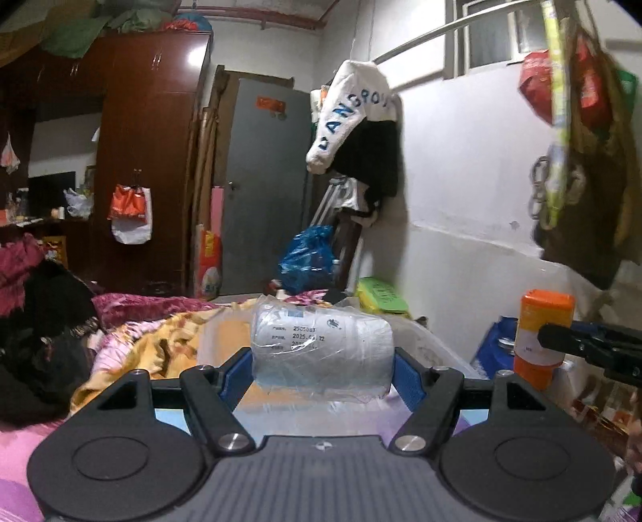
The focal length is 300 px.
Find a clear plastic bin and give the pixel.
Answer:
[425,341]

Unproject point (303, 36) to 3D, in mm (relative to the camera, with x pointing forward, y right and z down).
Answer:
(2275, -189, -2552)

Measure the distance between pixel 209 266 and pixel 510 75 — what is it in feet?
7.931

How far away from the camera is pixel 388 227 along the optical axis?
143.8 cm

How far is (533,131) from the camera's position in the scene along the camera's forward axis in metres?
0.670

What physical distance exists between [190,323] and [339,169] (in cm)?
88.6

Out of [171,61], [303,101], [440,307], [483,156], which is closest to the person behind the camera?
[483,156]

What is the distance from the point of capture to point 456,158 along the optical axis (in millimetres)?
1000

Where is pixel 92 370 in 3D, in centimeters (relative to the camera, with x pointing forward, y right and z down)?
(69.3, -70.4, 26.2)

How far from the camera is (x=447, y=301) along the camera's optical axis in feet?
3.492

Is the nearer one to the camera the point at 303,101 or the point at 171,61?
the point at 171,61

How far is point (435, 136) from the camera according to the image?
1095 mm

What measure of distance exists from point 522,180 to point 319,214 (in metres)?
1.397

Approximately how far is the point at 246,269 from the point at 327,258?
4.028 feet

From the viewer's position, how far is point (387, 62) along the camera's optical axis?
1338 mm

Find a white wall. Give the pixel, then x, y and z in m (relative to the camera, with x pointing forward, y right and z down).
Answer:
(482,181), at (0.897, 0.561, -0.365)

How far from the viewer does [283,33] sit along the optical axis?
7.234ft

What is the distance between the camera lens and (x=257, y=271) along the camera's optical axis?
271.2 cm

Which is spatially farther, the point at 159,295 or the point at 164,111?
the point at 159,295
